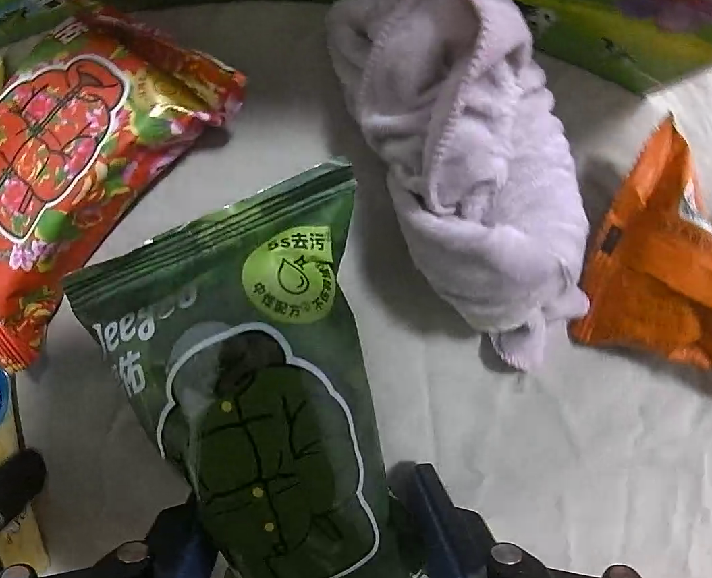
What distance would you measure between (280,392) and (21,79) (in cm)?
13.5

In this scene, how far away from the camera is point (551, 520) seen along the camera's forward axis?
0.351ft

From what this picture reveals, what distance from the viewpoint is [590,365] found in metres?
0.111

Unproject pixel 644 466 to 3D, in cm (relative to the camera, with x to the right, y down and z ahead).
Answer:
(10.3, 5.5, 11.0)

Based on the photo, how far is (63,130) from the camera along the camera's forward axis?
98 mm

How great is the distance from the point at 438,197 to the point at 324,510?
6.8 cm

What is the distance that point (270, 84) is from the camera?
4.43 inches

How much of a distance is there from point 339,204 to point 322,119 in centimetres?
4.9

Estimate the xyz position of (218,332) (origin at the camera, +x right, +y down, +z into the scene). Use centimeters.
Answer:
(-2.4, 0.7, 7.0)

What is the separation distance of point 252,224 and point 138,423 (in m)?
0.073

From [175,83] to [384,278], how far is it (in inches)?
3.32

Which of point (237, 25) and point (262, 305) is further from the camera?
point (237, 25)

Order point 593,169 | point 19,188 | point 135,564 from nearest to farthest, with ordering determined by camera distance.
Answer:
point 135,564, point 19,188, point 593,169

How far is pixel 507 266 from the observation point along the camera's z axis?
0.284 ft

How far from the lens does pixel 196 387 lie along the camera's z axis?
0.069m

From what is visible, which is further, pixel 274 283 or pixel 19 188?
pixel 19 188

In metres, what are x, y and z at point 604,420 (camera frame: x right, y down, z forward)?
(0.080, 0.037, 0.110)

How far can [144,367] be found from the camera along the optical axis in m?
0.070

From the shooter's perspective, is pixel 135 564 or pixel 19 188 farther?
pixel 19 188

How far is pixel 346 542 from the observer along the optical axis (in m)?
0.075

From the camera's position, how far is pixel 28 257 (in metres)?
0.097

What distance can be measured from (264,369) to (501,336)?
2.55 inches

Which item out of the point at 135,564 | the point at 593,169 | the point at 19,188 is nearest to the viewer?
the point at 135,564
